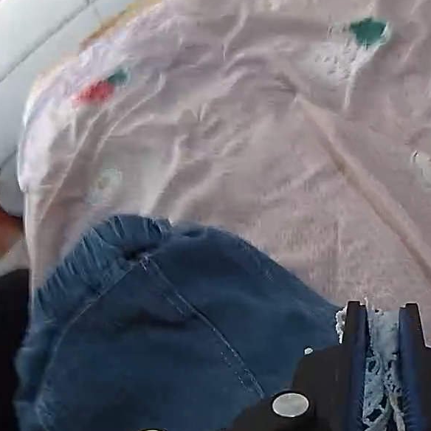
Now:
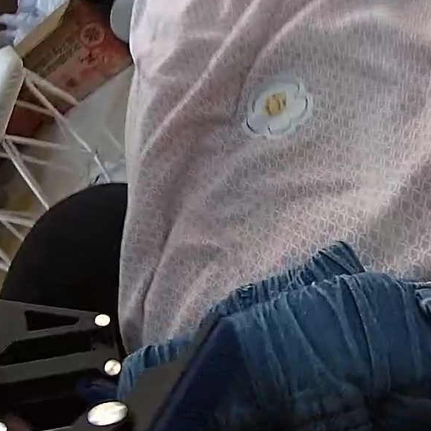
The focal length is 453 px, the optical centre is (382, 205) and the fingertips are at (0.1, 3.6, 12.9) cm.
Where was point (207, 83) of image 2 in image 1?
[66, 179]
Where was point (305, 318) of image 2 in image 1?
[98, 232]
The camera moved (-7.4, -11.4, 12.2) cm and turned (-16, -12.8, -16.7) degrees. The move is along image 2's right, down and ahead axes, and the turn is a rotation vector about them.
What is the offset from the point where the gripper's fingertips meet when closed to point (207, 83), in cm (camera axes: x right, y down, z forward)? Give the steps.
Same point in image 1: (66, 179)
Lens distortion: too large to triangulate
Depth by eye ≈ 20.6 cm
Right of the camera ≈ -8.7 cm
Down from the camera ≈ -6.0 cm
From the fingertips = (right, down, depth) − fingertips = (-8.7, -6.0, 20.6) − (0.1, 3.6, 12.9) = (-8.8, -9.6, 7.7) cm
Between the fingers? no
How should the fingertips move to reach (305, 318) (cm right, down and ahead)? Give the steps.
Same point in image 1: (98, 232)
Lens distortion: noticeable, but triangulation still works here
Corrected for the turn = (98, 232) rotated by (16, 12.8, 16.7) degrees = (235, 44)
Parallax in y = 44 − 318 = -274 px
Pixels from centre = 44 − 205 = -161 px
Depth = (focal length × move down − pixels from centre × move ahead) / parallax = (453 × (-11.4) − (-161) × 12.2) / (-274) = (-5164.2 − (-1964.2)) / (-274) = -3200 / (-274) = 11.7 cm
Right of the camera = (x − centre x) × depth / focal length = (305 − 382) × 11.7 / 453 = -2.0 cm
Down from the camera = (y − centre y) × depth / focal length = (318 − 205) × 11.7 / 453 = 2.9 cm
From the fingertips = (right, down, depth) − fingertips = (-2.0, 2.9, 11.7) − (0.1, 3.6, 12.9) = (-2.1, -0.7, -1.2) cm
Between the fingers? maybe
